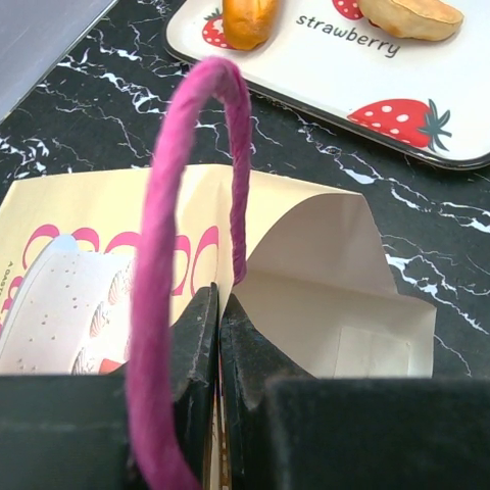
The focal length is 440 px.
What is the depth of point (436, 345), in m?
0.32
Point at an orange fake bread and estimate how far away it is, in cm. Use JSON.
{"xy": [242, 26], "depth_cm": 41.5}
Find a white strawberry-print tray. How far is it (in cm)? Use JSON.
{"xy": [437, 97], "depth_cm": 38.3}
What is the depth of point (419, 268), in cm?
33.7
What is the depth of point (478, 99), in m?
0.37
